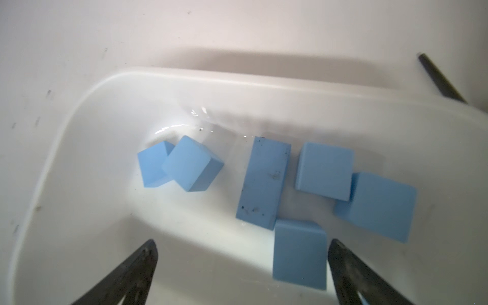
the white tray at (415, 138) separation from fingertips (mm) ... 105
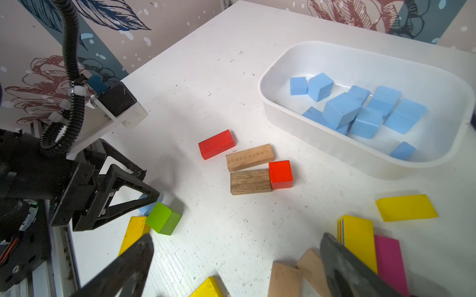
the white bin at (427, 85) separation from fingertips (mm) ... 327
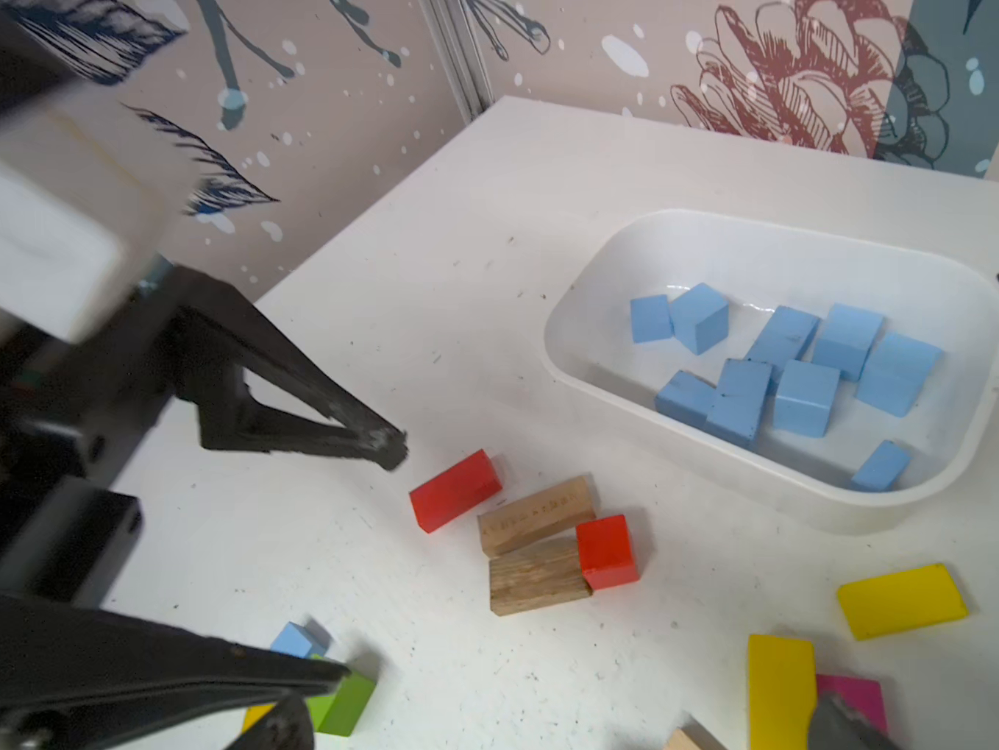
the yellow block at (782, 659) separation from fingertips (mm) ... 175
